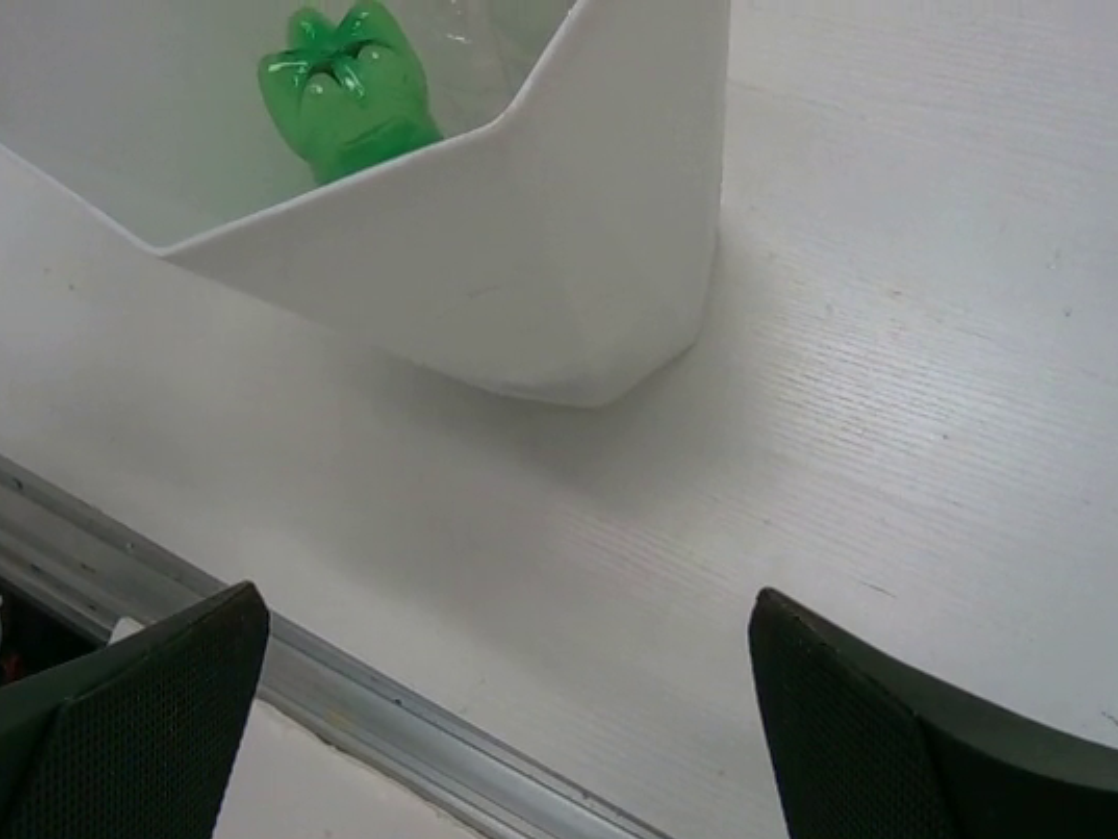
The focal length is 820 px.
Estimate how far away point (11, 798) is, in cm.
8.0
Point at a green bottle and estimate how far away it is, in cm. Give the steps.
Location: (346, 88)
Edge pixels: (271, 112), (417, 57)
Apparent size = √((417 - 271)² + (112 - 57)²) = 156 px
Physical size ≈ 6.0 cm
Depth = focal length · physical size / apparent size = 820 · 6.0 / 156 = 31.5 cm
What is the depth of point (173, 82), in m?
0.276
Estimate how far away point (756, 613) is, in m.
0.148
